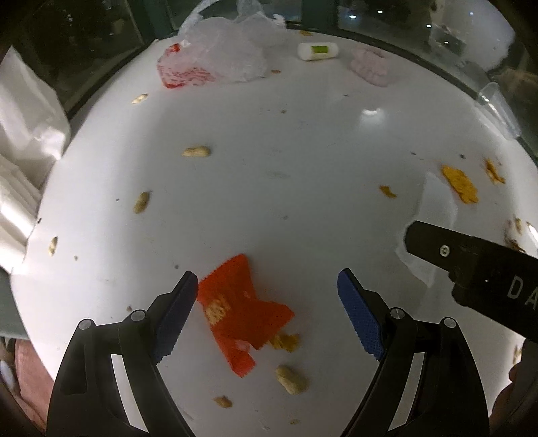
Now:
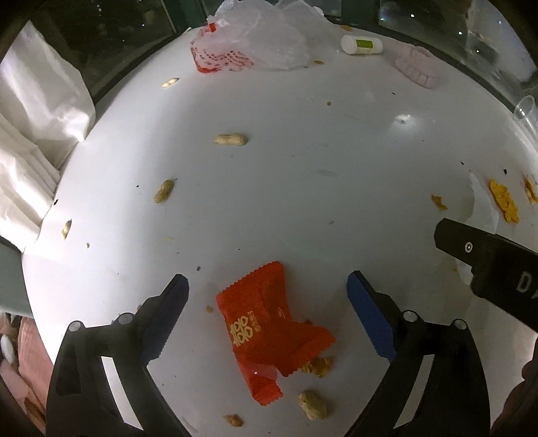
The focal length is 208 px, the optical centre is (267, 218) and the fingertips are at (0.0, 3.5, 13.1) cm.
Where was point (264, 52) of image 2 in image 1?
[224, 67]
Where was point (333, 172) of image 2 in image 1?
[287, 174]
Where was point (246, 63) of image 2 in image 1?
[208, 78]
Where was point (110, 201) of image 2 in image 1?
[93, 215]
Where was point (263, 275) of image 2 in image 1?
[231, 266]
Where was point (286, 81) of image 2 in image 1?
[245, 92]
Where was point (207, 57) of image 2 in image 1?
[173, 74]
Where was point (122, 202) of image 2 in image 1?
[104, 216]
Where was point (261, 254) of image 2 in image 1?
[228, 249]
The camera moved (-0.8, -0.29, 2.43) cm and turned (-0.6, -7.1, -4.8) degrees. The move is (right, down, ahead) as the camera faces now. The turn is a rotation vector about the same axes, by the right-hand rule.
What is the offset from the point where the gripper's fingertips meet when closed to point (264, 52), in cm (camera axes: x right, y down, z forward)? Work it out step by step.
Same point in image 1: (224, 67)
Lens distortion: too large to triangulate
Estimated depth ≈ 17.8 cm
Right of the camera ≈ -0.3 cm
Down from the camera ≈ -18.7 cm
Offset = (right, down, depth) - fingertips = (-0.3, -18.7, 17.8) - (0.0, 3.5, 13.1) = (-0.3, -22.2, 4.7) cm
Would the fingertips close on that exact spot? no
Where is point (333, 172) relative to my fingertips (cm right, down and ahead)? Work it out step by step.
Same point in image 1: (287, 174)
Lens distortion: too large to triangulate
Estimated depth ≈ 14.5 cm
Right of the camera ≈ 4.8 cm
Down from the camera ≈ -3.4 cm
Offset = (right, down, depth) - fingertips = (4.8, -3.4, 14.5) - (0.0, 3.5, 13.1) = (4.8, -6.9, 1.4) cm
Would the fingertips close on that exact spot? no
